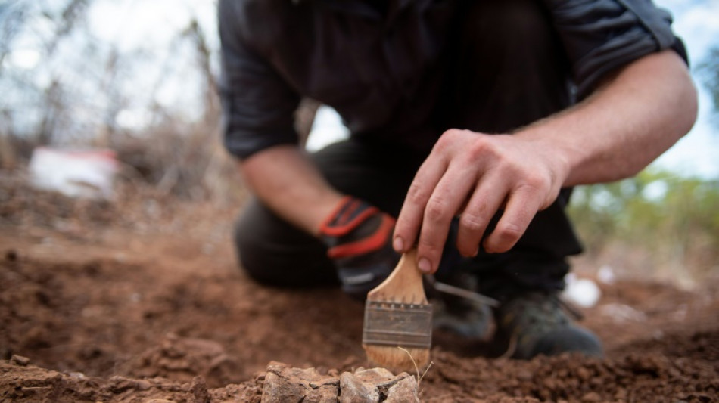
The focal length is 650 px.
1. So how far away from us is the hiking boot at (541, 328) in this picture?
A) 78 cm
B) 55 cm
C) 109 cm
A
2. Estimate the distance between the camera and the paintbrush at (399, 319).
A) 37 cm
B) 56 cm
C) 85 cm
B
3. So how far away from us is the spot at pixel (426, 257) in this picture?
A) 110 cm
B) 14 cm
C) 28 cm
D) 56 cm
D
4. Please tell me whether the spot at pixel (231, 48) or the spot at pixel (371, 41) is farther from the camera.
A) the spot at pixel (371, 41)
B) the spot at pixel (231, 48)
B
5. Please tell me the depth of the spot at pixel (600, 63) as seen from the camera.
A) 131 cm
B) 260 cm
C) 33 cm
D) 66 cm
D
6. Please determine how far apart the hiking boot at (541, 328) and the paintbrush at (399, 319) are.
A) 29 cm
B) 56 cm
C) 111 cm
A
